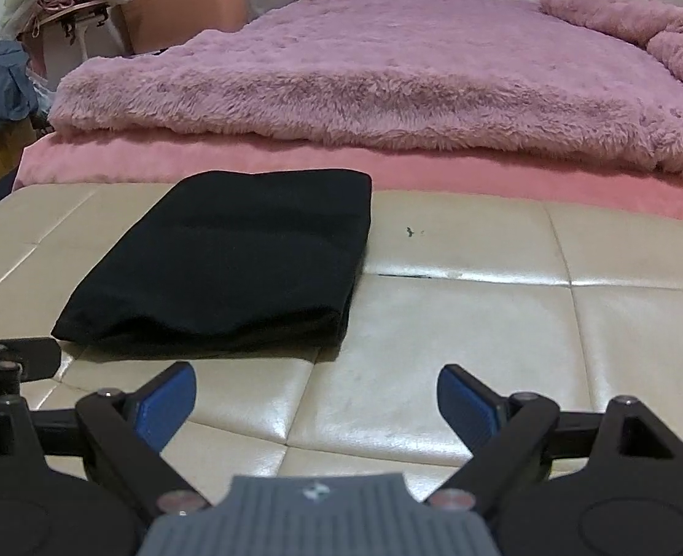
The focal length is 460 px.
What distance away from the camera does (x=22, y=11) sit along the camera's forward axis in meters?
1.09

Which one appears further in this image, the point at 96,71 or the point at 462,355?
the point at 96,71

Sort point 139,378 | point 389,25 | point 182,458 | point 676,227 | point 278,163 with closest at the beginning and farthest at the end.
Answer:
1. point 182,458
2. point 139,378
3. point 676,227
4. point 278,163
5. point 389,25

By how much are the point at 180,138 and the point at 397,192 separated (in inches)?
12.80

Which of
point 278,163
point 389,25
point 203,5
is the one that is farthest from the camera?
point 203,5

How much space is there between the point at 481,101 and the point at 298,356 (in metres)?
0.39

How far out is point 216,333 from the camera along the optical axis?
0.31 m

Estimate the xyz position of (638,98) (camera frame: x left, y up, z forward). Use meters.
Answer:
(-0.413, 0.240, 0.502)

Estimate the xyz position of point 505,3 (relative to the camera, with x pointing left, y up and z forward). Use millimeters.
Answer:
(-721, 1163, 1636)

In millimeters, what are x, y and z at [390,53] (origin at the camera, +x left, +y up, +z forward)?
(-91, 392, 739)

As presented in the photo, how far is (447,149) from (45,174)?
2.071 feet

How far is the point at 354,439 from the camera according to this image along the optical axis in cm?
27.0

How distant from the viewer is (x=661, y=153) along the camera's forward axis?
1.561 feet

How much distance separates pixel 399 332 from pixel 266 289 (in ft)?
0.34

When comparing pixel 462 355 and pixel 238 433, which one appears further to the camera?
pixel 462 355

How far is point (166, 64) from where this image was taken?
2.041 feet

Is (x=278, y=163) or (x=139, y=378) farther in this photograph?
(x=278, y=163)

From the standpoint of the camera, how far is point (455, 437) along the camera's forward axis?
26.5 cm

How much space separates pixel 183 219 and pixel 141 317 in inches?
5.45

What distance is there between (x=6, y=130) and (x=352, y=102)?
1.22 m

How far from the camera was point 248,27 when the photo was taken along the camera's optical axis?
135.6 cm

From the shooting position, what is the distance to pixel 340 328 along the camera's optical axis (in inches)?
12.54

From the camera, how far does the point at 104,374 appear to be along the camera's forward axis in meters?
0.32
